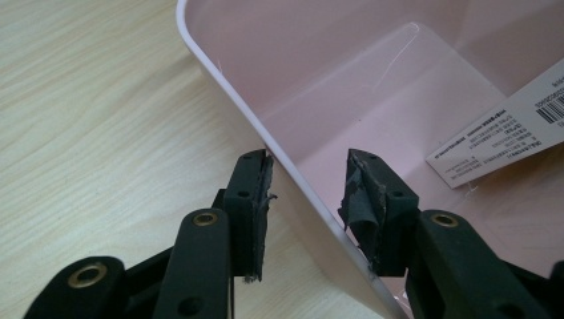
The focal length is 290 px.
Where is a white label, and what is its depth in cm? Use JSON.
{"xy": [519, 129], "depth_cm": 15.1}
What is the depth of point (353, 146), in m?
0.224
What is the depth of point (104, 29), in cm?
25.7
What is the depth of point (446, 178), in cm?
21.2
